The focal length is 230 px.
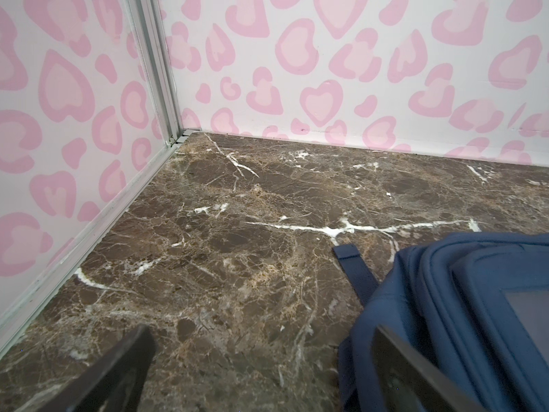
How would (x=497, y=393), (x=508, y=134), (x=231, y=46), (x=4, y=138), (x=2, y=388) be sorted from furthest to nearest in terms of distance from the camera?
1. (x=508, y=134)
2. (x=231, y=46)
3. (x=4, y=138)
4. (x=2, y=388)
5. (x=497, y=393)

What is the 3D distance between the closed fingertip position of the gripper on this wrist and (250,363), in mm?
101

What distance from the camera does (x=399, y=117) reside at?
41.9 cm

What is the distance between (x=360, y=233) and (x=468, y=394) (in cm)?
16.6

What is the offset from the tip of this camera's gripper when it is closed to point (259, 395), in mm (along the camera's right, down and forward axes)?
(-5, 74, 66)

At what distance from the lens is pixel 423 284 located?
0.507 feet

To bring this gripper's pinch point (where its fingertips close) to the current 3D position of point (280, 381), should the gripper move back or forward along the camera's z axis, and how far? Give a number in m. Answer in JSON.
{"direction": "forward", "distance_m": 0.072}

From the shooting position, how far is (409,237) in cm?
27.1

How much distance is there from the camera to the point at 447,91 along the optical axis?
1.274 feet

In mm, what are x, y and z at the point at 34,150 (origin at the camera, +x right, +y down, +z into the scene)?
(-266, -58, 238)

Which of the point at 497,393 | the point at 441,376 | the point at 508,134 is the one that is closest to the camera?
the point at 441,376

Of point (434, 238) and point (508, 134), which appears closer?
point (434, 238)

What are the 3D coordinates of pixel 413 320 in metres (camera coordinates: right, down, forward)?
(0.088, 0.068, 0.151)

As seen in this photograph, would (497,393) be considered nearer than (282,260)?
Yes

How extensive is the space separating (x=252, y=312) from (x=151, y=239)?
5.47 inches

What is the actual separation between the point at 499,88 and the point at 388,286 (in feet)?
1.330

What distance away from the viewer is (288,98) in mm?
423

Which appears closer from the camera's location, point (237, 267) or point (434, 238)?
point (237, 267)

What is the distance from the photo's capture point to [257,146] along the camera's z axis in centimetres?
40.2

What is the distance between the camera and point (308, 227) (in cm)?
27.4

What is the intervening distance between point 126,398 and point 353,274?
0.662 ft

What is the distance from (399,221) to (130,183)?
409mm

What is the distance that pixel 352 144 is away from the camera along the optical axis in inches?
17.77

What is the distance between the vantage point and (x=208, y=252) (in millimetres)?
242

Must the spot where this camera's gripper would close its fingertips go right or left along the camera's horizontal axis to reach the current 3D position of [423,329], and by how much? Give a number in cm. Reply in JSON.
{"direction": "right", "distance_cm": 9.7}

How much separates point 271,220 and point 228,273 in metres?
0.080

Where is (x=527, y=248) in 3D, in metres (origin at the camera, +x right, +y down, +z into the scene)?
(0.174, 0.027, 0.170)
